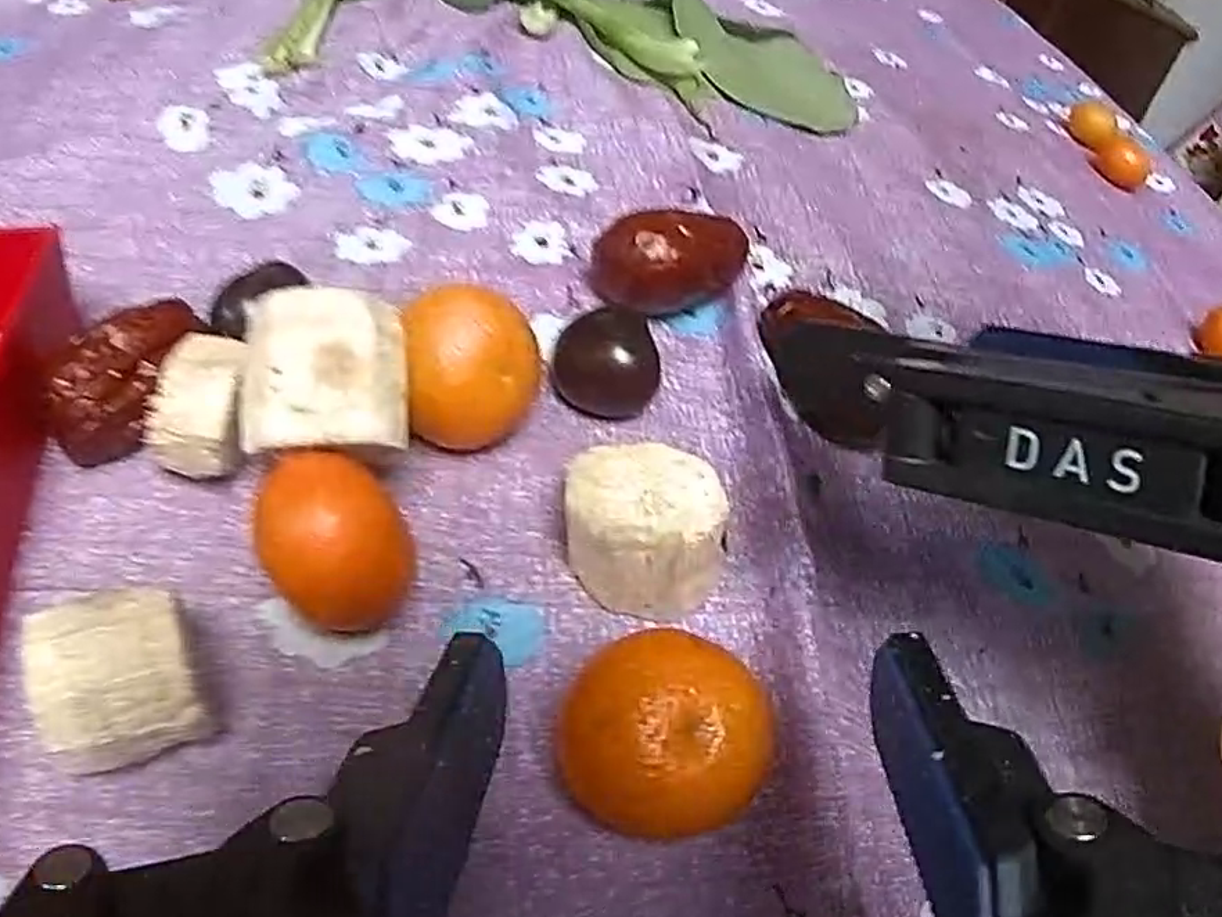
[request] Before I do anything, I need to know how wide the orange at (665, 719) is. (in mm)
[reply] My estimate is 36 millimeters.
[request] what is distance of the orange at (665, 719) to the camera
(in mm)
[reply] 131 millimeters or so.
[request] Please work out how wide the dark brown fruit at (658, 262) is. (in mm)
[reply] Approximately 28 millimeters.
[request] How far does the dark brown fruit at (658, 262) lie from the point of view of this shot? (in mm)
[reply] Close to 221 millimeters.
